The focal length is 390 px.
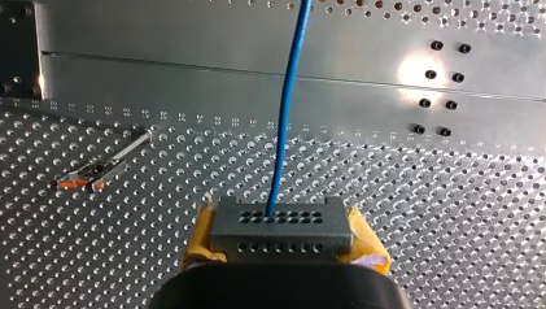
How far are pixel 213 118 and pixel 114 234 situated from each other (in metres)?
0.191

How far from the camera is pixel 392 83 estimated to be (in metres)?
0.428

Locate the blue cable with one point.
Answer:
[288, 108]

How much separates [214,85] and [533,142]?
1.203ft

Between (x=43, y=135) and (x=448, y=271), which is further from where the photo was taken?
(x=448, y=271)

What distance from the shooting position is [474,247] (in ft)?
1.586

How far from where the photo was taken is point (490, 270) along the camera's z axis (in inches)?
19.41

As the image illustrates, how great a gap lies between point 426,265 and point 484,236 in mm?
78

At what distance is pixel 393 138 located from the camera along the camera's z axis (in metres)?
0.445

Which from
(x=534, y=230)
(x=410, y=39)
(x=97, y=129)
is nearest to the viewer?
(x=410, y=39)

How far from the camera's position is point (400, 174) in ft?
1.503

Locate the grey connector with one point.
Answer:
(282, 223)

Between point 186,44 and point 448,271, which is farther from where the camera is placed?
point 448,271

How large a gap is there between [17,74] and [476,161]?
20.38 inches

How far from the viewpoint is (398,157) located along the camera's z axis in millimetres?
451

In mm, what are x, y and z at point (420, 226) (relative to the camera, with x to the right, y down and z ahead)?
(181, 88, 476)

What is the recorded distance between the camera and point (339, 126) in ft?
1.446

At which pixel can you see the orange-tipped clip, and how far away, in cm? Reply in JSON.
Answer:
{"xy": [90, 174], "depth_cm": 30.4}

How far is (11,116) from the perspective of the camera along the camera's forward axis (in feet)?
1.436

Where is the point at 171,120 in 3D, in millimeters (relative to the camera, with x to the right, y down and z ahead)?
(-113, -38, 439)
